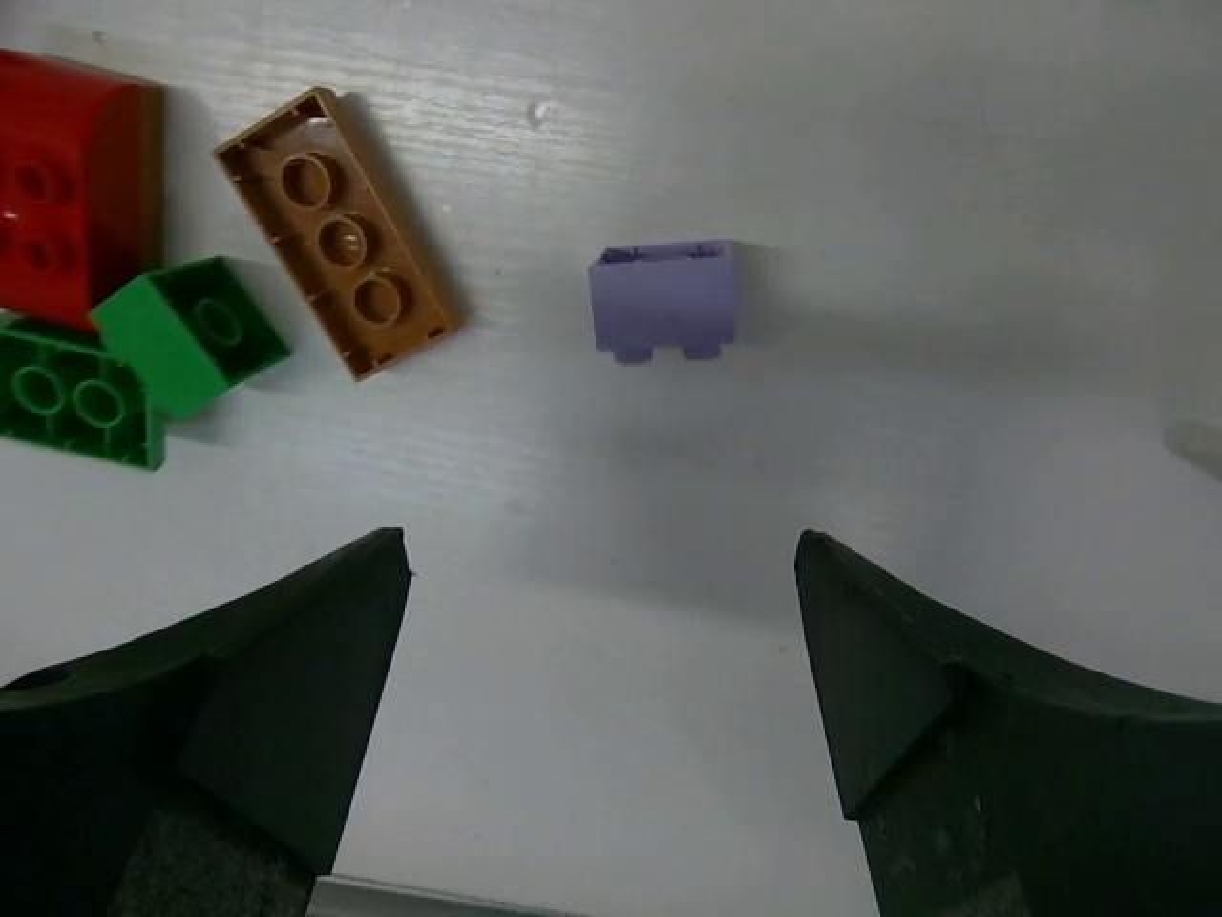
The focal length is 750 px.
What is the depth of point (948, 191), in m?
0.180
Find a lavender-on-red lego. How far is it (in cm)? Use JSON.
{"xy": [669, 295], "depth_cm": 16.3}
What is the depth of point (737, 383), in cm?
20.2
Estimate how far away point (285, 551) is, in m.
0.231
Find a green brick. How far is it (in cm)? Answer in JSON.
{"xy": [184, 325], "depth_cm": 17.4}
